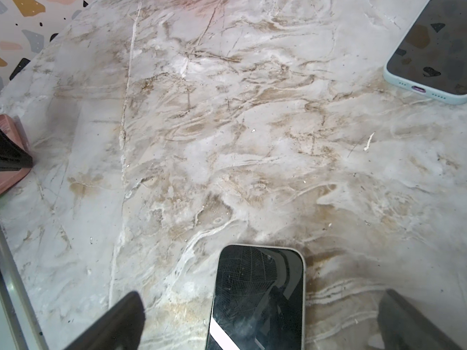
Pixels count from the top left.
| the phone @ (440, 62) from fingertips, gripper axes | Right 15.7 centimetres; up 6.9 centimetres; forward 16.1 centimetres. |
